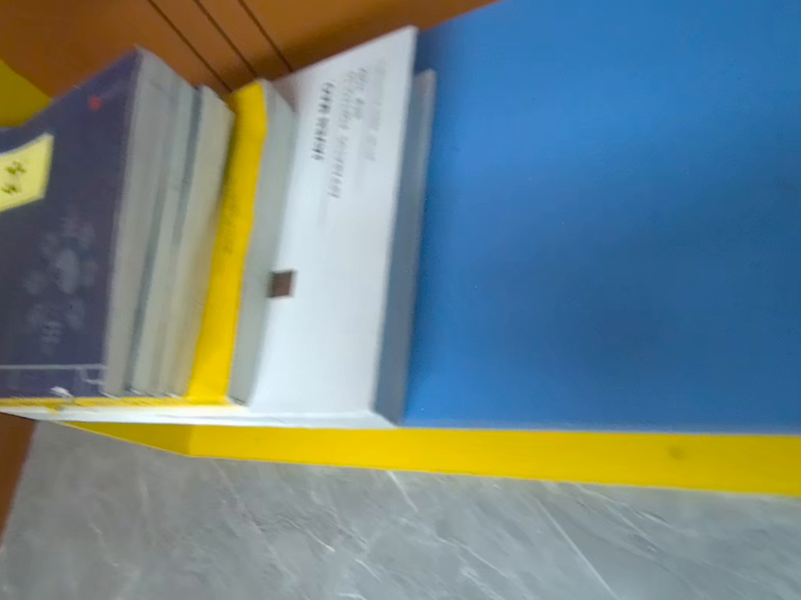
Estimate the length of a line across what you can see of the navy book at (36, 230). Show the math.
Actual size: about 13.4 cm
Endpoints: (27, 397), (43, 111)
Size in pixels = sqrt((43 - 27)^2 + (397 - 111)^2) = 286 px
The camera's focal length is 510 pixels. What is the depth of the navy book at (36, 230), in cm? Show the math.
Distance = focal length * actual size / size in pixels = 510 * 13.4 / 286 = 23.9 cm
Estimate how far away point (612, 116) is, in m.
0.20
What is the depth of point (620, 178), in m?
0.19
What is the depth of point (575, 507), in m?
0.30
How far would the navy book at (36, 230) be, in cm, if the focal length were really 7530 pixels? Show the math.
Distance = focal length * actual size / size in pixels = 7530 * 13.4 / 286 = 352.8 cm
